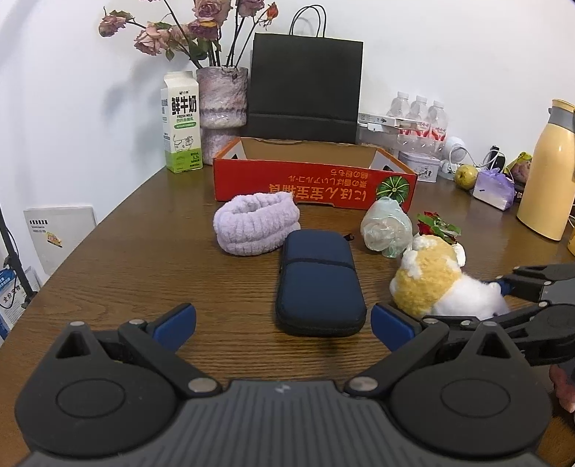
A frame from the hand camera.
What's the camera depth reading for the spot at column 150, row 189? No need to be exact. Roughly 477 millimeters.
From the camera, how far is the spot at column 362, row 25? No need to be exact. Roughly 568 millimeters.
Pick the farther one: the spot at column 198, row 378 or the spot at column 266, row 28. The spot at column 266, row 28.
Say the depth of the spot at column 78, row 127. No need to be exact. Roughly 640 millimeters.
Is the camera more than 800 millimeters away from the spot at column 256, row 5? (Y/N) N.
